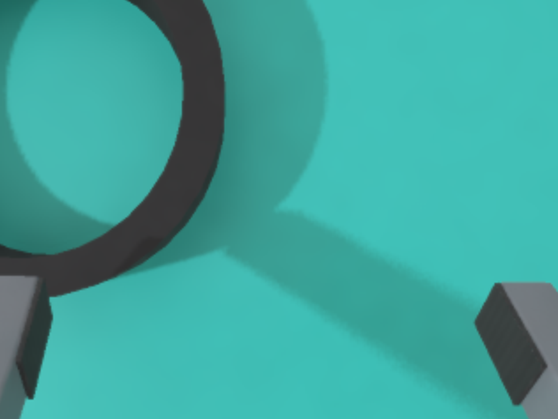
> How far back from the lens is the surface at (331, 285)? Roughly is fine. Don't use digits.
one hundred fifty-two millimetres
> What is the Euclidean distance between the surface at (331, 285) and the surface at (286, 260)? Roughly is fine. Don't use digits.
thirteen millimetres
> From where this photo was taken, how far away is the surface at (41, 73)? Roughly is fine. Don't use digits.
one hundred forty-six millimetres
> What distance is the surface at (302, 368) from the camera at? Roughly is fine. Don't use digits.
one hundred fifty millimetres
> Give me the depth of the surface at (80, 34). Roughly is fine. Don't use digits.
one hundred forty-eight millimetres
